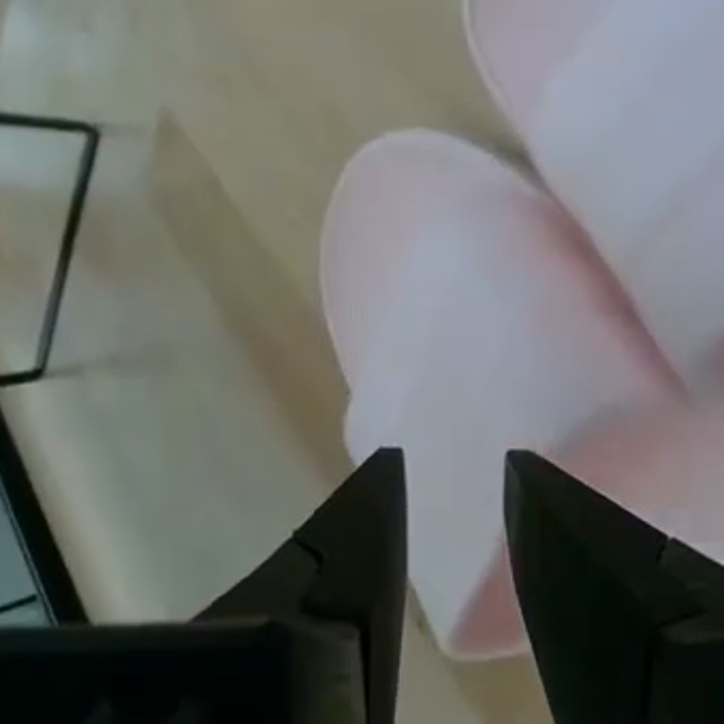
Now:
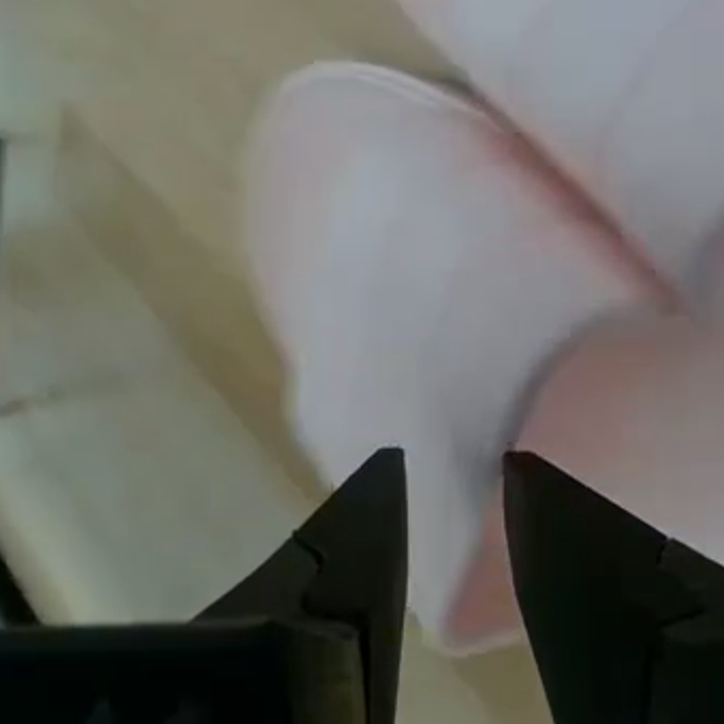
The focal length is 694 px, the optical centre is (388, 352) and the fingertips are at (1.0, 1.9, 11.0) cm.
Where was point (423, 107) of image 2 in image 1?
[492, 186]
